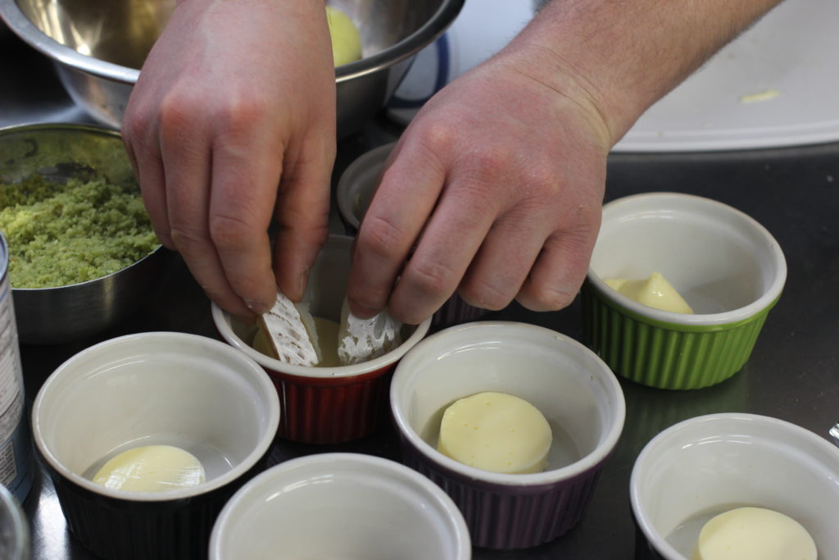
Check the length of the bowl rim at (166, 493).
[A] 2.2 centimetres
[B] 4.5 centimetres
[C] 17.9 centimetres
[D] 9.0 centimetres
D
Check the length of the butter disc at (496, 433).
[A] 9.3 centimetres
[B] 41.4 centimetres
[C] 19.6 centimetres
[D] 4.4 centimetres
D
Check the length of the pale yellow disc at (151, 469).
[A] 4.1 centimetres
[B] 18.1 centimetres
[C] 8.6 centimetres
A
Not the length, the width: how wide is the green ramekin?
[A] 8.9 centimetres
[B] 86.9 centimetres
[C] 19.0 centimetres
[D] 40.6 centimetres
A
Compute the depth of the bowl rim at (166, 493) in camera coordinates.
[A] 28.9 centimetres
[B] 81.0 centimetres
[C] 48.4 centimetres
C
